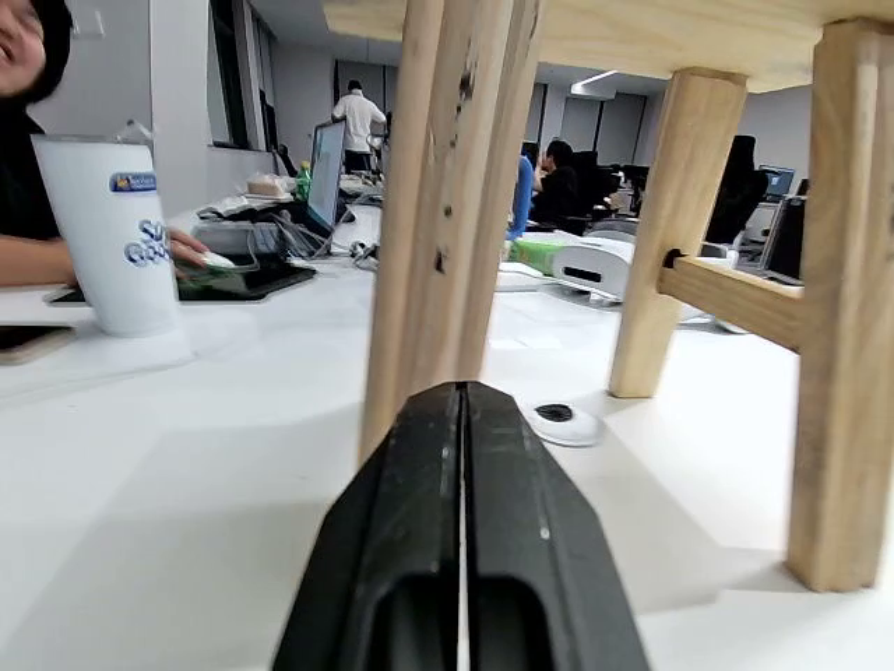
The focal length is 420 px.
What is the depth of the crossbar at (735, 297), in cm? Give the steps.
True size ≈ 2.7 cm
Endpoints: (725, 323), (746, 273)
Apparent size = √((746 − 725)² + (323 − 273)²) = 54 px
Depth = focal length × true size ÷ apparent size = 420 × 2.7 ÷ 54 = 21.0 cm
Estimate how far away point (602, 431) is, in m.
0.291
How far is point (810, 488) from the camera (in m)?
0.176
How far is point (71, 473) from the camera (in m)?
0.223
